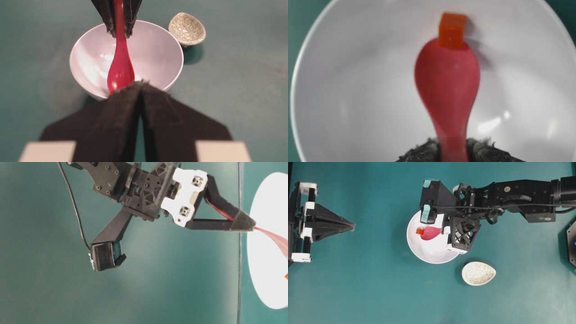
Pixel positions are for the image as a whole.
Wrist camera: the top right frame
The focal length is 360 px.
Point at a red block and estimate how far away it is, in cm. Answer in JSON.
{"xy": [452, 30], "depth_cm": 19.4}
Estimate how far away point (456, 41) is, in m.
0.195
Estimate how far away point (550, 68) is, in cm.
19.7
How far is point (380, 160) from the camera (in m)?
0.232
